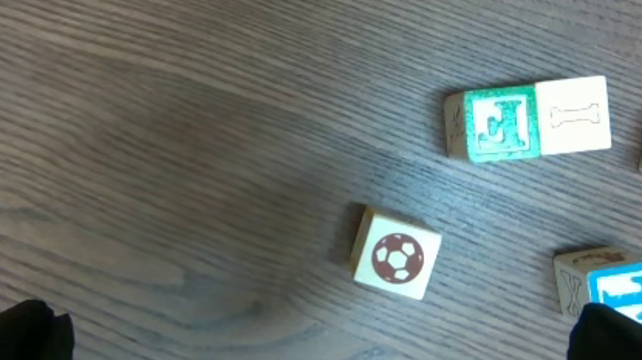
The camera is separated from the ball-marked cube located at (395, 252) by 0.211 m.
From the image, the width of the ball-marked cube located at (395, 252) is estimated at 0.033 m.
